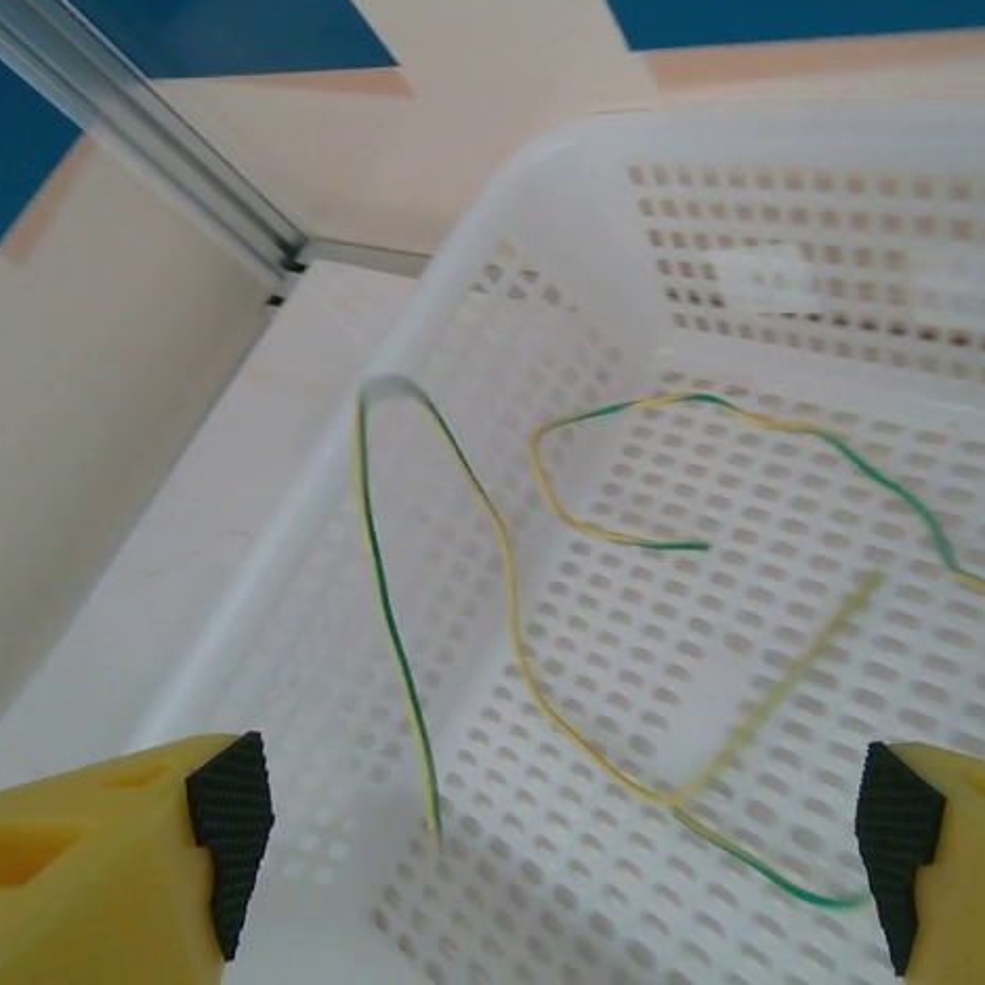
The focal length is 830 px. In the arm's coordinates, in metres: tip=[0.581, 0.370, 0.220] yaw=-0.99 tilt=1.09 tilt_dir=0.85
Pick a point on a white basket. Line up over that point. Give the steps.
White basket: at (983, 290)
Where the gripper would land: (862, 907)
Gap right in the image ≈ 0.075 m
Gap up in the image ≈ 0.163 m
Image right, in the arm's axes = (cos(yaw), sin(yaw)) = (cos(-0.99), sin(-0.99)) = (0.549, -0.836)
Image up, in the arm's axes = (-sin(yaw), cos(yaw)) = (0.836, 0.549)
Move = gap right × image right + gap up × image up = 0.075 × (0.549, -0.836) + 0.163 × (0.836, 0.549) = (0.177, 0.027) m
Target = tip + move = (0.581, 0.370) + (0.177, 0.027) = (0.758, 0.397) m
Length of the move = √(0.177² + 0.027²) = 0.179 m
Lined up before the move (within 0.02 m)? 0.179 ≥ 0.02, so no
